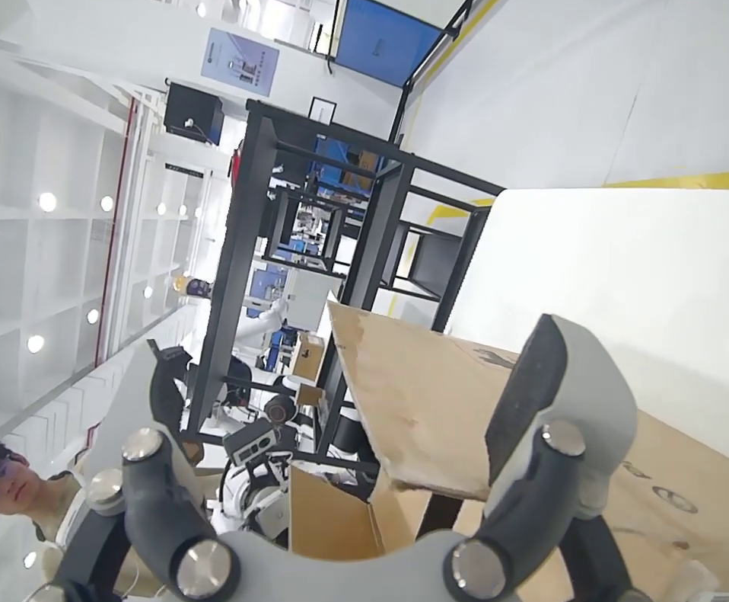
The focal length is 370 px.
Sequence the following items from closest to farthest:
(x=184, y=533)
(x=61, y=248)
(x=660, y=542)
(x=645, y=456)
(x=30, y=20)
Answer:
(x=184, y=533)
(x=660, y=542)
(x=645, y=456)
(x=30, y=20)
(x=61, y=248)

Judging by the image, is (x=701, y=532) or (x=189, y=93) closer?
(x=701, y=532)

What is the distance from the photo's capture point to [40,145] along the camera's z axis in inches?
133.19

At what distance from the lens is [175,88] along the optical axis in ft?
8.812

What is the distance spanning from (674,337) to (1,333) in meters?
4.921

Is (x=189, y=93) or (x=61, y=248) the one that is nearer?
(x=189, y=93)

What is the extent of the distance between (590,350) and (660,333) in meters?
0.313

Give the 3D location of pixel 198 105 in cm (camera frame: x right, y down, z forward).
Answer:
(-126.8, -146.7, 273.3)

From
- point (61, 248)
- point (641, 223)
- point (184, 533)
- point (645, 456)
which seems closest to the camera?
point (184, 533)

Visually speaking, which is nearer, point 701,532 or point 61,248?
point 701,532

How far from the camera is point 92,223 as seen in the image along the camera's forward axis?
4.402 meters

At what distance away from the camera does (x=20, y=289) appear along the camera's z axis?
3564 millimetres

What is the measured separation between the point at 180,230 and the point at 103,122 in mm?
1607

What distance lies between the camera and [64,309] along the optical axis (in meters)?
4.117

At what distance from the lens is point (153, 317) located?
18.046 feet

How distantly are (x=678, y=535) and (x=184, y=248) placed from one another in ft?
19.086

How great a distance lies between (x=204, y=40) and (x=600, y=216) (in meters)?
3.174

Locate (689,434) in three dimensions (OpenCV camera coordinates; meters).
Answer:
(0.250, 0.104, 0.271)

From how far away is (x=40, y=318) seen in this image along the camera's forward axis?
3853 millimetres

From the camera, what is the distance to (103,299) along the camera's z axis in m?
4.825

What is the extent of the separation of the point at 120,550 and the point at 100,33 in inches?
143.36

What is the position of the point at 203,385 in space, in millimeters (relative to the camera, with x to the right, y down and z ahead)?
(-376, 205, 850)

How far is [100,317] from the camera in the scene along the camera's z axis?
15.901 feet
